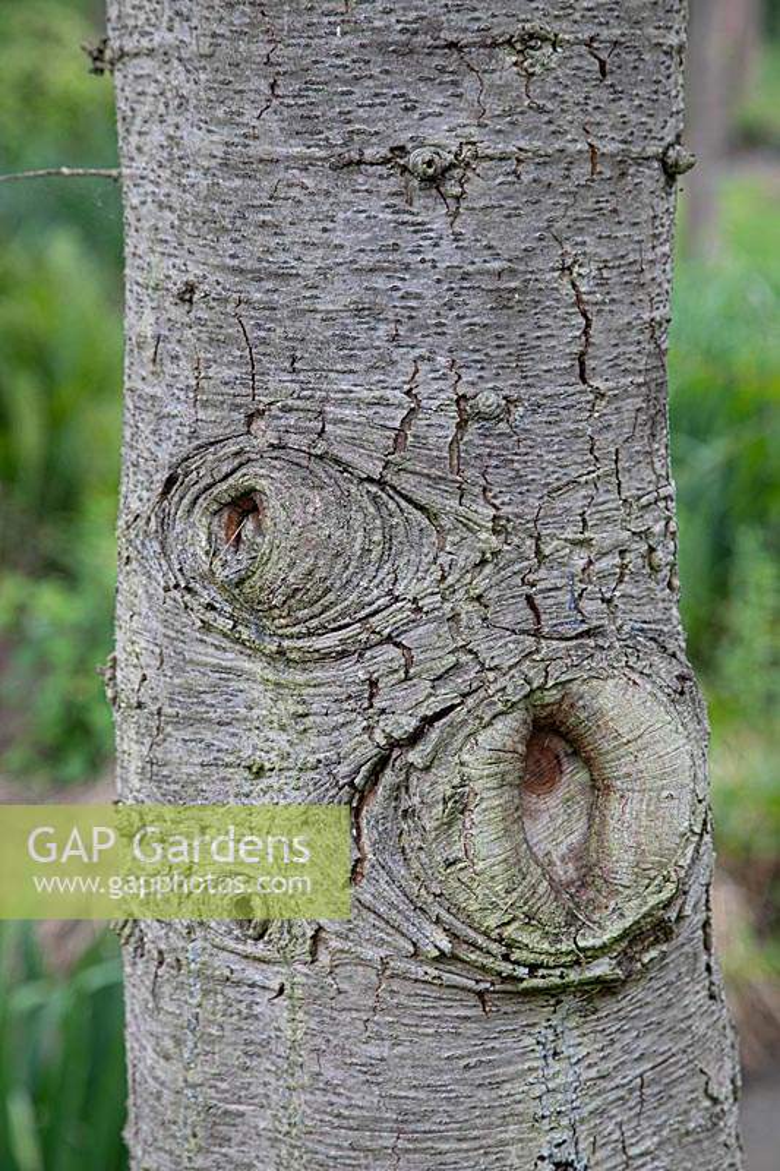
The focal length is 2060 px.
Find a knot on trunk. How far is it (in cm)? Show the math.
Position in the image: (545, 824)
Edges: (360, 898), (700, 760)
Apparent size = √((700 - 360)² + (898 - 760)²) = 367 px
Real size ≈ 14.5 cm
Depth = focal length × real size / apparent size = 2060 × 14.5 / 367 = 81.4 cm
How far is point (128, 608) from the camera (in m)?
0.858
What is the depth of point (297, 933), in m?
0.824
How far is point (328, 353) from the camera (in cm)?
78.3
